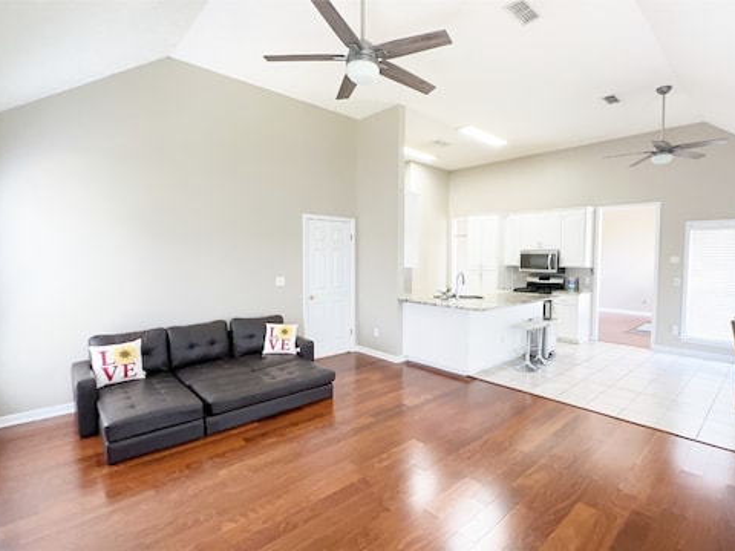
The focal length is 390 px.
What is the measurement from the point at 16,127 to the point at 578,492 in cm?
538

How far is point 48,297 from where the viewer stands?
3935 mm

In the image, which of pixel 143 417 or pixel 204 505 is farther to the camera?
pixel 143 417

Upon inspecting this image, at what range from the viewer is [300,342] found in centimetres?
474

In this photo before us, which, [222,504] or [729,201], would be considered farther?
[729,201]

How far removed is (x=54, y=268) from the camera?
3950 millimetres

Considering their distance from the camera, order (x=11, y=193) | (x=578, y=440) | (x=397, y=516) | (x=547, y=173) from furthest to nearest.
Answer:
(x=547, y=173), (x=11, y=193), (x=578, y=440), (x=397, y=516)

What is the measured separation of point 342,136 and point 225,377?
3.78m

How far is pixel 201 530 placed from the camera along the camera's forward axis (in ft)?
7.59

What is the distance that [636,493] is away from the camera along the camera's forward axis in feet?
7.75

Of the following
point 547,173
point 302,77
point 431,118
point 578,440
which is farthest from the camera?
point 547,173

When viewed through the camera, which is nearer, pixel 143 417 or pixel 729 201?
pixel 143 417

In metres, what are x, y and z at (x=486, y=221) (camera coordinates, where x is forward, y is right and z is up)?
(7.92, 2.54, 1.15)

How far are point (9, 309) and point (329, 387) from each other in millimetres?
2916

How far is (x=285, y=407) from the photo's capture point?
3.83 meters

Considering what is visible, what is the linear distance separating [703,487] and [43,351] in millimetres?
5522

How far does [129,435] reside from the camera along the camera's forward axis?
3.10 metres

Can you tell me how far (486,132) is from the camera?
19.6ft

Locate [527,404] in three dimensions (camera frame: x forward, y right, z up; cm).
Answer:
(384, 167, -134)

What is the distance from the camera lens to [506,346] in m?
5.24

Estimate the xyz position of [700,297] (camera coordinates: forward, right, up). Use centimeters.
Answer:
(525, 499, -33)

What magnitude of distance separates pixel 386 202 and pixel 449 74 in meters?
1.91

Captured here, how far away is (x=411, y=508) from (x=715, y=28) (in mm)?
3677
